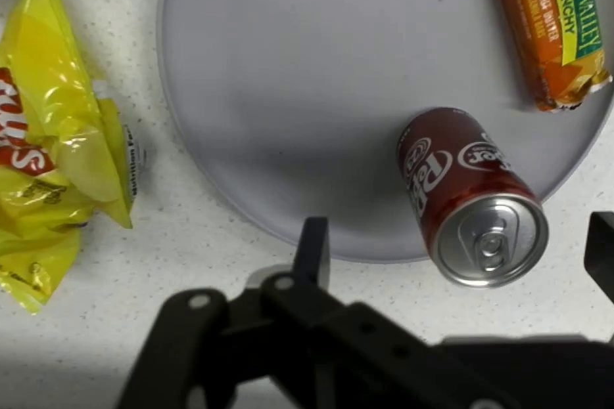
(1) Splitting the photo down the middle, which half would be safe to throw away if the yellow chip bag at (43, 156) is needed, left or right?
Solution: right
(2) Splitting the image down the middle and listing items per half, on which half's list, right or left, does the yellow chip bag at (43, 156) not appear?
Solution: right
